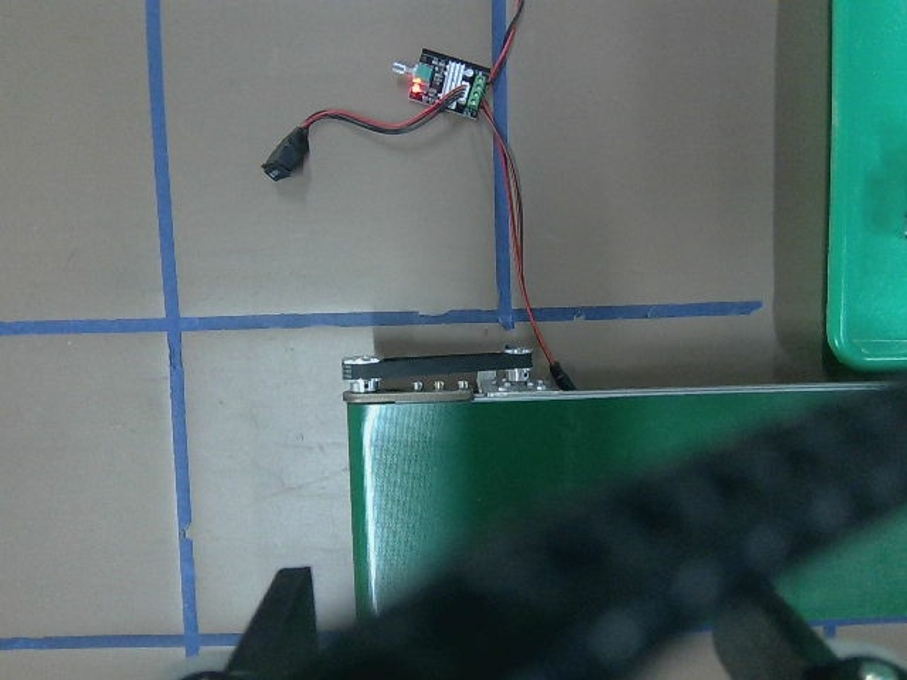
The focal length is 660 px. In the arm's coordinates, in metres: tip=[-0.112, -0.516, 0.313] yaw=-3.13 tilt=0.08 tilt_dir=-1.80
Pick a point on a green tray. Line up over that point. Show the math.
Green tray: pixel (868, 233)
Going straight down, the gripper lands at: (507, 574)
Offset right in the picture ~ 0.288 m
Offset up in the picture ~ 0.119 m
Picture right, in the arm's axes = (cos(yaw), sin(yaw)) = (cos(-3.13), sin(-3.13)) = (-1.000, -0.012)
Picture up, in the arm's axes = (-sin(yaw), cos(yaw)) = (0.012, -1.000)
Move = offset right * picture right + offset up * picture up = 0.288 * (-1.000, -0.012) + 0.119 * (0.012, -1.000) = (-0.287, -0.122) m
Target = tip + move = (-0.112, -0.516) + (-0.287, -0.122) = (-0.399, -0.638) m
Distance to move = sqrt((-0.287)**2 + (-0.122)**2) = 0.312 m
Lined up before moving (within 0.02 m)? 0.312 >= 0.02, so no
